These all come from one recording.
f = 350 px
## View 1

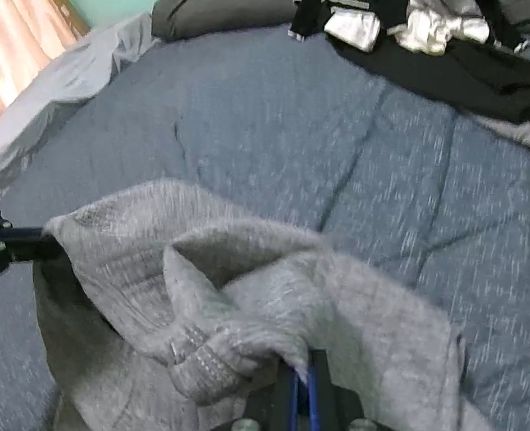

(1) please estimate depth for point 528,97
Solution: Point 528,97 lies at roughly 34.6 centimeters from the camera.
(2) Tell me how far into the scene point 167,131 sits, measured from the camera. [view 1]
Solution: The depth of point 167,131 is 63.2 centimeters.
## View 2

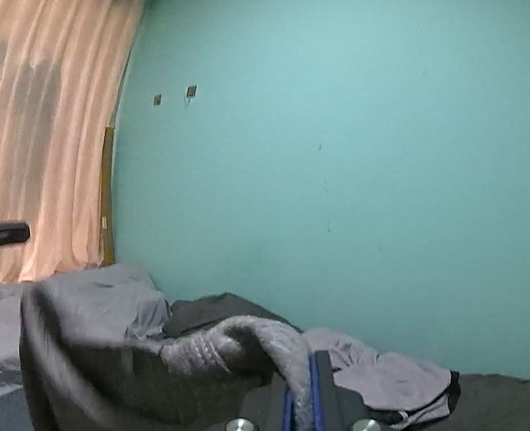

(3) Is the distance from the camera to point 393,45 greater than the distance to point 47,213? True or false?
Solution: false
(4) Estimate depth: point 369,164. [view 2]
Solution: The distance between the lens and point 369,164 is 130.6 centimeters.
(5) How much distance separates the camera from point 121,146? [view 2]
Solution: The photo places point 121,146 at a depth of 209.5 centimeters.
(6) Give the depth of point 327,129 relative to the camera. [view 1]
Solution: The distance from the camera to point 327,129 is 46.3 centimeters.
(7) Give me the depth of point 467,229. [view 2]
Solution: Measured from the camera, point 467,229 is 110.6 centimeters away.
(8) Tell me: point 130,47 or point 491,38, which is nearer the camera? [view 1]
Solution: From the camera's viewpoint, the closer of point 130,47 and point 491,38 is point 491,38.
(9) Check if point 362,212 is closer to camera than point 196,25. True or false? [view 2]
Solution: true
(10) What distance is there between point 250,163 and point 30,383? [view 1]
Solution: A straight line from point 250,163 to point 30,383 would be 42.9 centimeters long.
